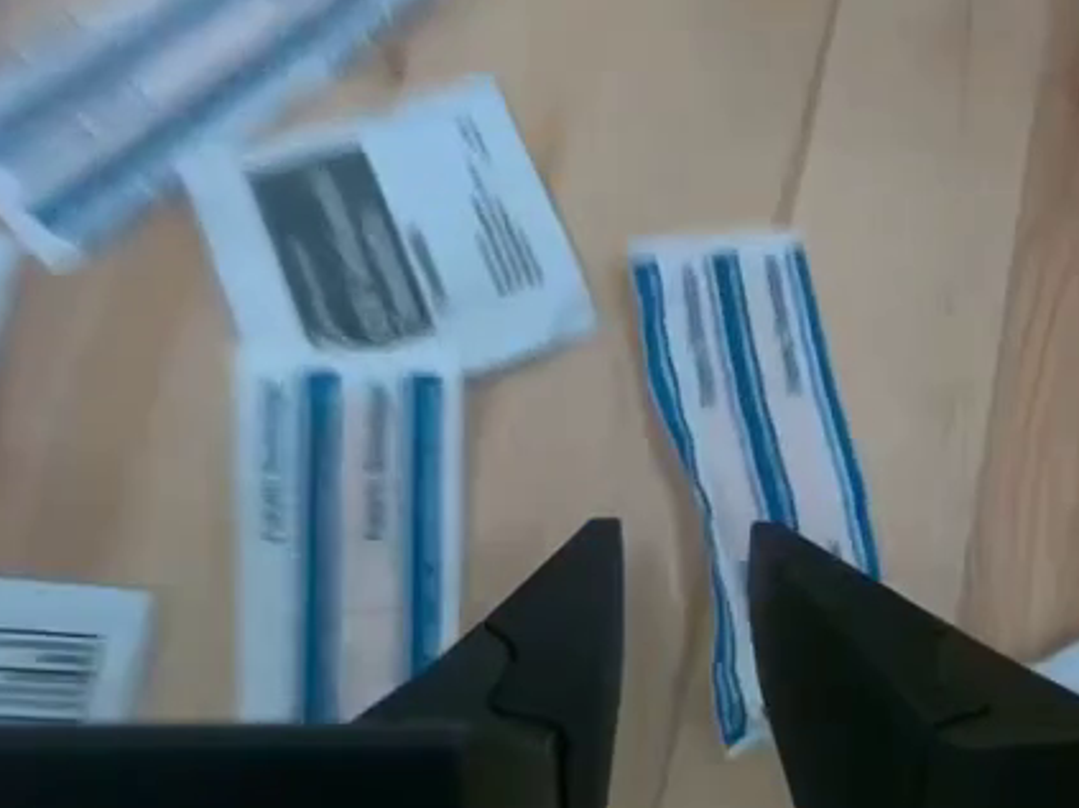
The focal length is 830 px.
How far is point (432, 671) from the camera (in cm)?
6.6
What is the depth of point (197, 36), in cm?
14.6
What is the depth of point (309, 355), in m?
0.14
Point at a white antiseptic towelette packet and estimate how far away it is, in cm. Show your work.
Location: (348, 467)
Edge pixels: (238, 536), (462, 536)
Size in the image = 462 - 238 = 224 px
True size ≈ 3.5 cm
Distance = focal length * true size / size in the image = 830 * 3.5 / 224 = 13.0 cm
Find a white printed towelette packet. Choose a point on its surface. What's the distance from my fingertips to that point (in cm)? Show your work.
Where the fingertips would meet: at (687, 547), depth ≈ 10.9 cm
White printed towelette packet: at (383, 225), depth ≈ 14.4 cm
Ahead = object depth - fingertip depth = 14.4 - 10.9 = 3.5 cm
Right of the fingertips ≈ -4.9 cm
Down from the fingertips ≈ -5.0 cm
Distance = sqrt(ahead^2 + right^2 + down^2) = sqrt(3.5^2 + (-4.9)^2 + (-5.0)^2) = 7.8 cm
